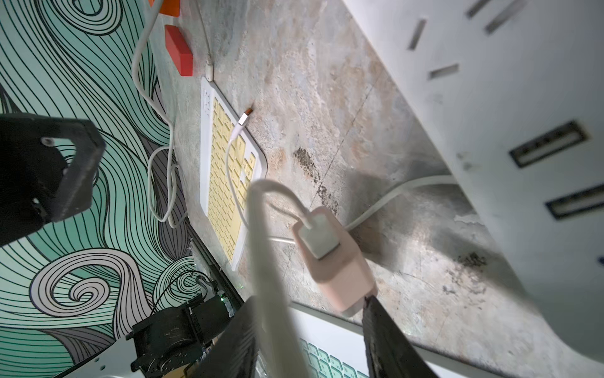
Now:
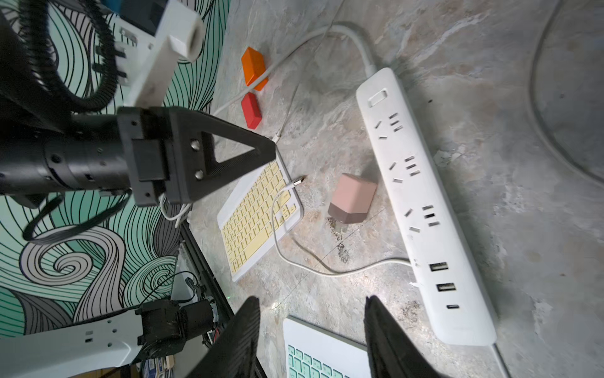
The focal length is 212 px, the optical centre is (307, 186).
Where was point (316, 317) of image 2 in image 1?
[320, 301]
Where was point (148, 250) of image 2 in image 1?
[161, 257]
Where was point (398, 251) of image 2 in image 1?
[416, 163]
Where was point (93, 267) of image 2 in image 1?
[111, 288]
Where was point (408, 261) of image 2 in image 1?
[441, 172]
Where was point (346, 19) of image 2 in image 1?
out of view
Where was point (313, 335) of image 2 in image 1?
[322, 325]
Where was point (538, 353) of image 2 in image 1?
out of view
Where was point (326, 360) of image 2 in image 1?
[344, 358]
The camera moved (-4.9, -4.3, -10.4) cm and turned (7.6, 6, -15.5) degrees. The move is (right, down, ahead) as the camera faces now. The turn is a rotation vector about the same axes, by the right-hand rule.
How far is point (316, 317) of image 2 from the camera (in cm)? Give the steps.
Match in image 1: (320, 301)
Lens distortion: small, but non-square pixels can throw off triangulation
Depth ≈ 28.0 cm
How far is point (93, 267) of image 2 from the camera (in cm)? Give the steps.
Match in image 1: (111, 288)
Lens distortion: small, but non-square pixels can throw off triangulation
Depth ≈ 58.5 cm
